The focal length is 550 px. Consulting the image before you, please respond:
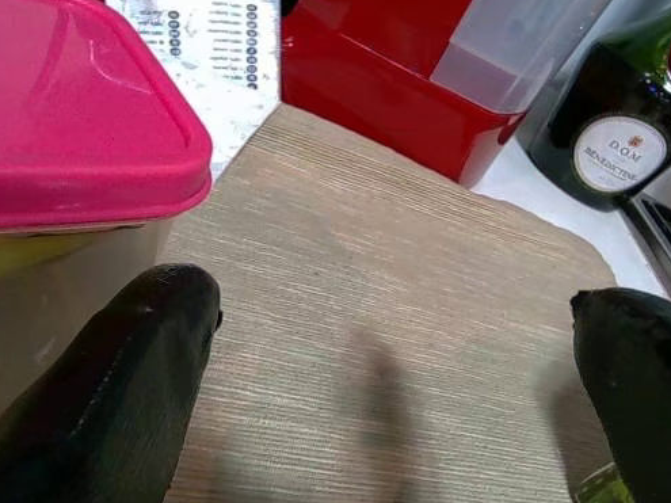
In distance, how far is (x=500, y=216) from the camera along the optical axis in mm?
285

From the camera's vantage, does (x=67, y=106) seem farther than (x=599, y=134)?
No

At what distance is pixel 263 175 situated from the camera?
21.2 centimetres

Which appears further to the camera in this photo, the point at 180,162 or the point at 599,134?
the point at 599,134

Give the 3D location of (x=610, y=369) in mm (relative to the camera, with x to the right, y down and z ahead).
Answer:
(45, 19, 87)

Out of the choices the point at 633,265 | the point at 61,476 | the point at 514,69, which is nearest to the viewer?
the point at 61,476

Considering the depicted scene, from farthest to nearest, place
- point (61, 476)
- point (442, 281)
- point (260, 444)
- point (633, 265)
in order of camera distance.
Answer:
point (633, 265) → point (442, 281) → point (260, 444) → point (61, 476)

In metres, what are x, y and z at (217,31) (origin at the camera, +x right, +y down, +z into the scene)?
(-0.051, -0.094, 0.237)

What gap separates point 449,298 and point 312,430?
0.094 metres

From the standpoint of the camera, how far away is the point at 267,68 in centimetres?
24.1

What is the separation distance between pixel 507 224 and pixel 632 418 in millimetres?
212

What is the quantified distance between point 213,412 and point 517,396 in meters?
0.110

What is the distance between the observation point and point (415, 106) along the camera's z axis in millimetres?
257

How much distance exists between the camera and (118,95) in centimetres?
10.1

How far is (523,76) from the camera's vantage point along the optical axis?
0.254 m

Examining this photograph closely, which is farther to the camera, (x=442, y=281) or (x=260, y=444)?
(x=442, y=281)

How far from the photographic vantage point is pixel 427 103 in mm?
256

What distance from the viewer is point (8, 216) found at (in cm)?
7.5

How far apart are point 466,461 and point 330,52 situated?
0.586 feet

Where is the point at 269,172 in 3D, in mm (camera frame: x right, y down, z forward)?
(-26, -31, 215)

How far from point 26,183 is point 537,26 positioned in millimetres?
228

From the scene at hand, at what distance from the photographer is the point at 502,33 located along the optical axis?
9.37 inches

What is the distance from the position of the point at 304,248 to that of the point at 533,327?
105 mm
